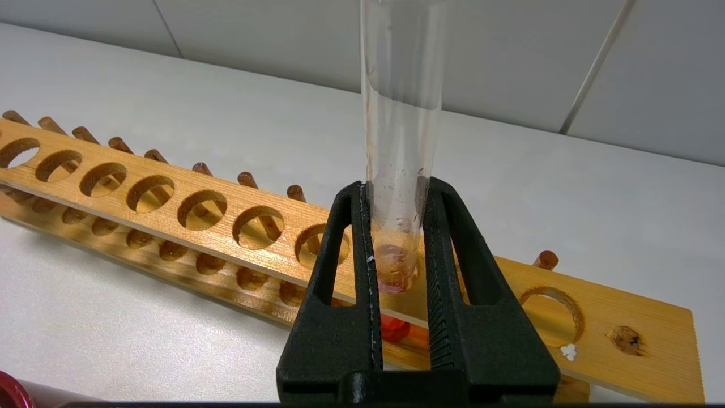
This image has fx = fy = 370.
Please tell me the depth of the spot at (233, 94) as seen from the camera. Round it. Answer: Roughly 35 centimeters.
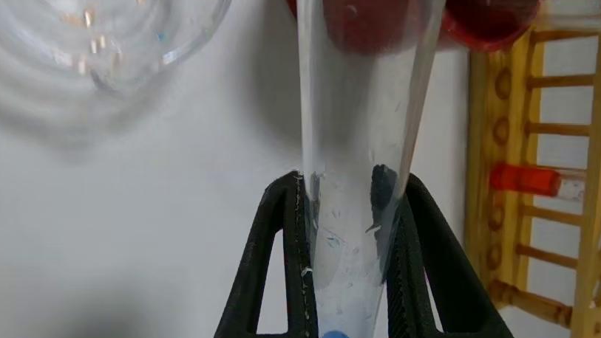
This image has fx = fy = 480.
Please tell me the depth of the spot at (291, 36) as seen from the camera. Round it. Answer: Roughly 24 centimeters.
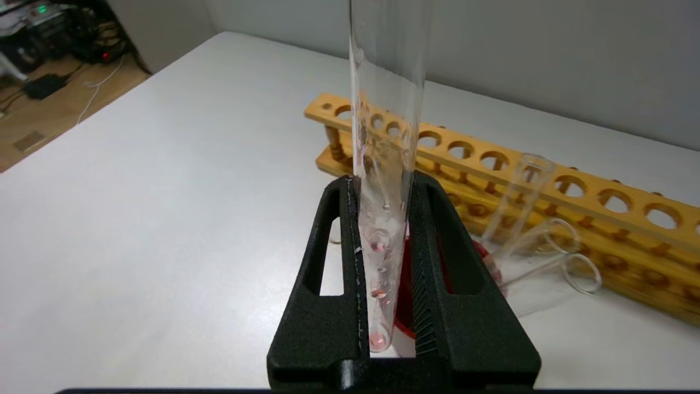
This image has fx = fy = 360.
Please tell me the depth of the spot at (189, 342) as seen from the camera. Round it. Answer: Roughly 31 centimeters.
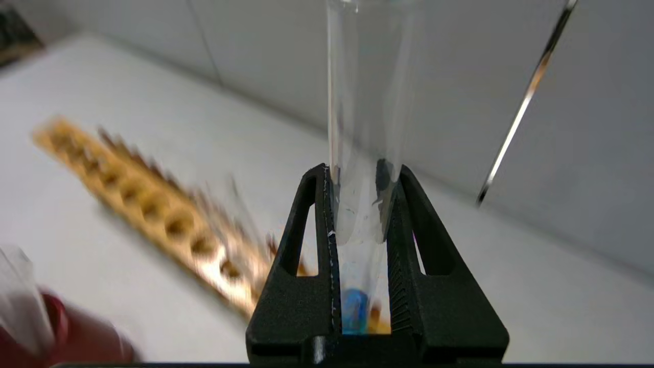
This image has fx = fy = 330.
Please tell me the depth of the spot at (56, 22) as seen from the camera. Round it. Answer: Roughly 72 centimeters.
